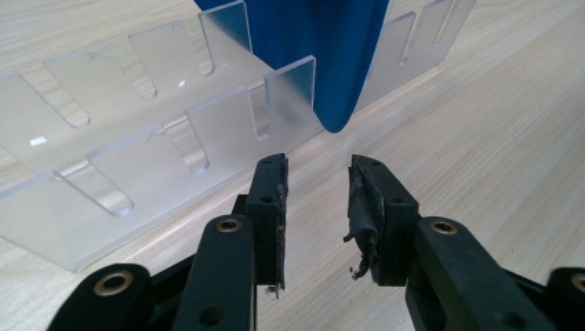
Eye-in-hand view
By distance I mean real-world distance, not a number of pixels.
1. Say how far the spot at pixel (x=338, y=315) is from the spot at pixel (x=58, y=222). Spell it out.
five inches
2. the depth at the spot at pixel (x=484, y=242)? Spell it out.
seven inches
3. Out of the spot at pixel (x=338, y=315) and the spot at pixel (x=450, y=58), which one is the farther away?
the spot at pixel (x=450, y=58)
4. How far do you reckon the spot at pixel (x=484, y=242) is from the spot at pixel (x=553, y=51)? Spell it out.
nine inches
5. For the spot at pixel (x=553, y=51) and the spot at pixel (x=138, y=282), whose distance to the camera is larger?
the spot at pixel (x=553, y=51)
